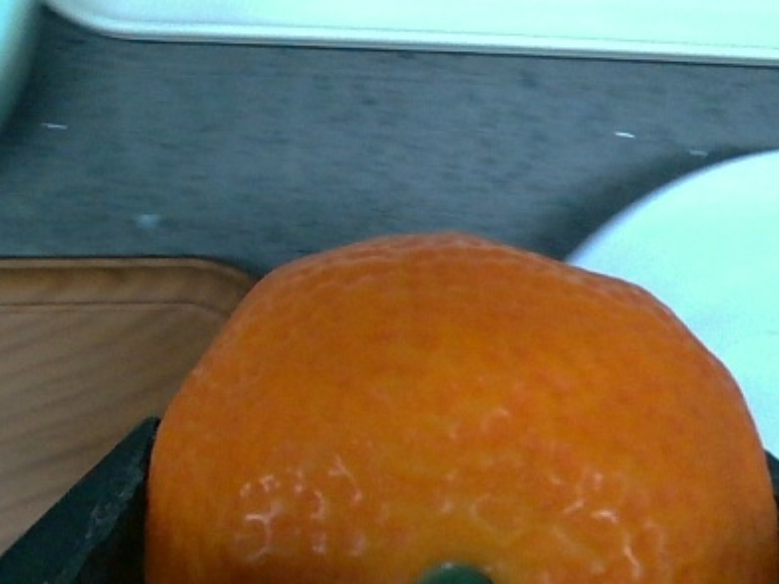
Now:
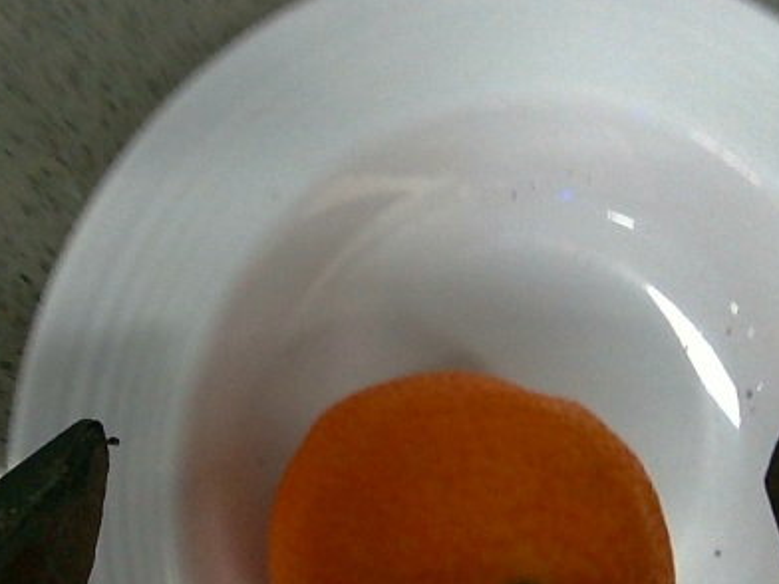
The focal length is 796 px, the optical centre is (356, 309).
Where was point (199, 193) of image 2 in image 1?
hidden
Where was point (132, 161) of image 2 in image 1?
hidden
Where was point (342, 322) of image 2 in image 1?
hidden
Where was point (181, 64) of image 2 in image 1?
hidden
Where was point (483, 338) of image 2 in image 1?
hidden
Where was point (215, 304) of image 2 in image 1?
hidden
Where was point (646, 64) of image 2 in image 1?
out of view
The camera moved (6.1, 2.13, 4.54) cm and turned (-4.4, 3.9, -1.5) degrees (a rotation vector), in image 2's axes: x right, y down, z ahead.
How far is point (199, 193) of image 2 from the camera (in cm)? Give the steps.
Match in image 1: hidden, so can't triangulate
Depth by eye: about 14.8 cm
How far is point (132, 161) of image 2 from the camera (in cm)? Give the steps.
Match in image 1: hidden, so can't triangulate
Depth by eye: about 14.3 cm
